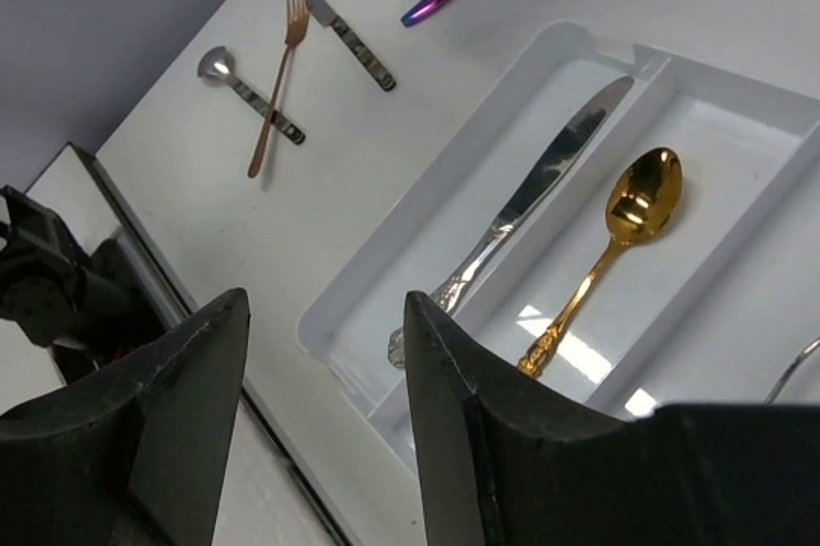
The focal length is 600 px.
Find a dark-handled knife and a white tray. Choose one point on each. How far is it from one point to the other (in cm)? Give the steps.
Dark-handled knife: at (321, 11), depth ≈ 56.5 cm
White tray: at (744, 134), depth ≈ 31.8 cm
Offset across the image ≈ 28.4 cm
Depth offset = 56.5 - 31.8 = 24.7 cm
Total distance = √(offset across the image² + depth offset²) = √(28.4² + 24.7²) = 37.6 cm
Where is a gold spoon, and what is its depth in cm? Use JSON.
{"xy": [645, 195], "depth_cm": 31.1}
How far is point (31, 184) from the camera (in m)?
0.708
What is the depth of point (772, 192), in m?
0.286
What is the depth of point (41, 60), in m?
0.642
